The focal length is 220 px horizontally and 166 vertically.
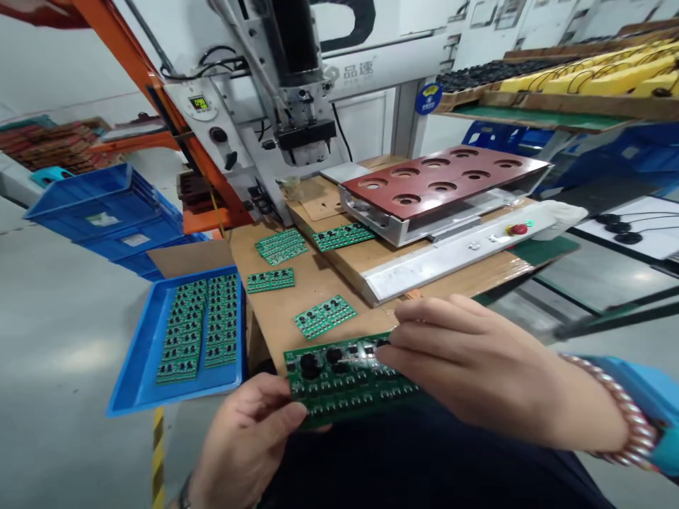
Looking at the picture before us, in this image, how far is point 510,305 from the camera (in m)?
1.151

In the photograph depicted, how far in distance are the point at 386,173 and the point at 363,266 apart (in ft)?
0.907

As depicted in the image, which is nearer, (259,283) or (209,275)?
(259,283)

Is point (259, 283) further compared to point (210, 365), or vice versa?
point (210, 365)

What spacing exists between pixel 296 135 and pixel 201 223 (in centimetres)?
77.8

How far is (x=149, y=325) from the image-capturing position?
0.770 metres

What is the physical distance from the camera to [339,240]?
18.88 inches

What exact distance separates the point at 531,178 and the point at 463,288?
327 millimetres

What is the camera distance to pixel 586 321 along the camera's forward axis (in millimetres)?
1075

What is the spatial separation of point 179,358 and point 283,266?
22.04 inches

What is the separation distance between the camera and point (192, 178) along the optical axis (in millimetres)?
967

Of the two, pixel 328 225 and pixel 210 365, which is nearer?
pixel 328 225

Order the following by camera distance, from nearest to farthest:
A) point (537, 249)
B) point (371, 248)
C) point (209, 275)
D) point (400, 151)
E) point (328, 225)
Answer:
point (371, 248), point (328, 225), point (537, 249), point (400, 151), point (209, 275)

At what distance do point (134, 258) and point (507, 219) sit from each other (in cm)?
144.9

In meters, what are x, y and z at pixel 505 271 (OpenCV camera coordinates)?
(0.396, 0.054, 0.565)

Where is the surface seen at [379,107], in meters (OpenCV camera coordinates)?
(0.126, -0.633, 0.739)

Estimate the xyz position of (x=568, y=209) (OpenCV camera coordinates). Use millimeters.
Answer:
(525, -136, 555)

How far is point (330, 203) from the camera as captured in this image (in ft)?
1.995

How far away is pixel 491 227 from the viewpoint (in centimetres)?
48.9

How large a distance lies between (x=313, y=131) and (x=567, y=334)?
1.469 metres

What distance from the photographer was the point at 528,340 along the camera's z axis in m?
0.130

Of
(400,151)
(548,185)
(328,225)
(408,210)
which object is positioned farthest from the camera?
(548,185)

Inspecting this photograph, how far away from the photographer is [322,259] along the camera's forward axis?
63.5cm
